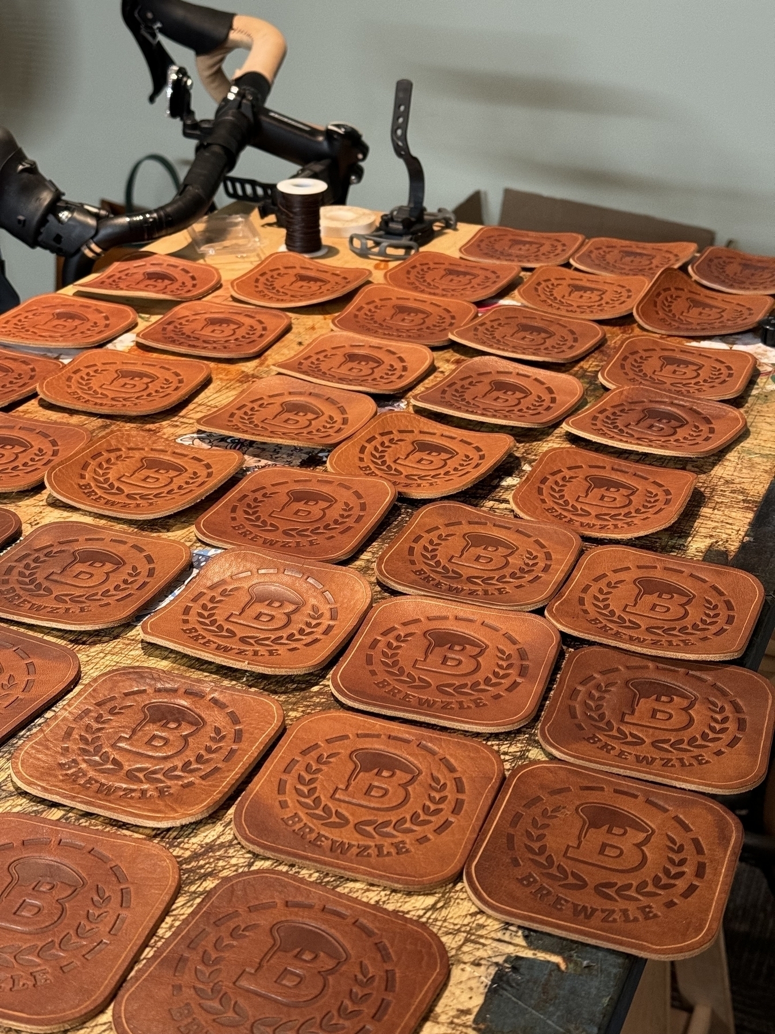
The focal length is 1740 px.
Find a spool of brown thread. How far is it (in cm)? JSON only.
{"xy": [302, 215], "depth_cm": 124.5}
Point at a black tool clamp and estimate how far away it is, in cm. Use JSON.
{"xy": [409, 215], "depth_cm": 129.4}
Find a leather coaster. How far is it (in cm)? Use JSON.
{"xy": [605, 860], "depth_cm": 72.1}
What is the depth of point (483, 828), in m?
0.735
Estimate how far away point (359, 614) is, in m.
0.838
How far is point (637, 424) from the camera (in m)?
1.001
